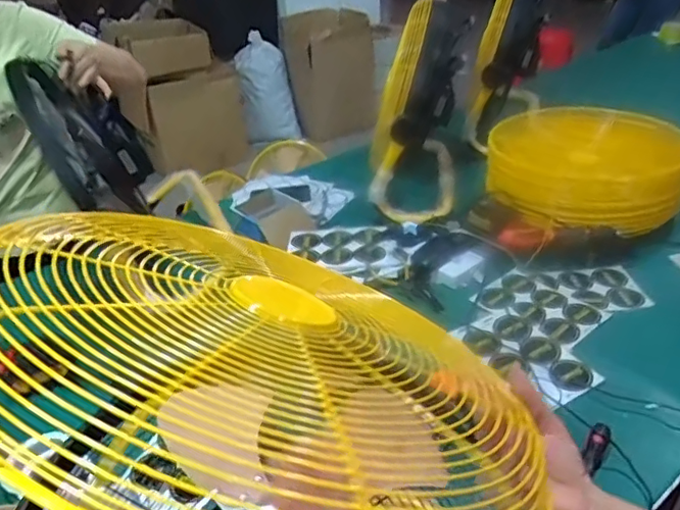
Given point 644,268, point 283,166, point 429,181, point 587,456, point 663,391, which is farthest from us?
point 283,166

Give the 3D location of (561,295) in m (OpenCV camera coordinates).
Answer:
(0.426, 0.078, 1.114)

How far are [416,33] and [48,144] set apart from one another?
2.584ft

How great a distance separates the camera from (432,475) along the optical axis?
404 millimetres

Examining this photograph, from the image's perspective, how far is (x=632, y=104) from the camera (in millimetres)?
2171

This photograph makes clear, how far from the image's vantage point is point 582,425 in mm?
832

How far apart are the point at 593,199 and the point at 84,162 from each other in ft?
3.247

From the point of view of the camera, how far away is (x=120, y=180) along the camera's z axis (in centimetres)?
111.5

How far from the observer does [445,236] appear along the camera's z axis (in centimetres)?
121.3

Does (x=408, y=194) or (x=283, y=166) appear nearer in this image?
(x=408, y=194)

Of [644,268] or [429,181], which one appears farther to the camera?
[429,181]

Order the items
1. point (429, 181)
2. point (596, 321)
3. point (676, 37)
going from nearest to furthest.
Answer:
point (596, 321), point (429, 181), point (676, 37)

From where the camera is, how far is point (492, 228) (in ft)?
4.190

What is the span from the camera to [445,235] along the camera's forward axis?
1.216 meters

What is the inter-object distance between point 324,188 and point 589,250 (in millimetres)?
684

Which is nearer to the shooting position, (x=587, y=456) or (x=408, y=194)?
(x=587, y=456)

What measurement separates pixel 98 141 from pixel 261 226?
0.416 metres

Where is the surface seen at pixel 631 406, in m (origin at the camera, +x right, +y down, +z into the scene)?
(0.443, 0.231, 0.871)

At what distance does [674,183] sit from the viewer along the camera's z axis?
1227 millimetres

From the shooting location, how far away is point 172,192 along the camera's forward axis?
1.451 metres

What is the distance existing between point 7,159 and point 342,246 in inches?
29.30

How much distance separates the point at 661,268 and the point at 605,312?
0.595ft

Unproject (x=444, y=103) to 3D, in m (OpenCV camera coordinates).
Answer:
(0.247, -0.356, 1.379)
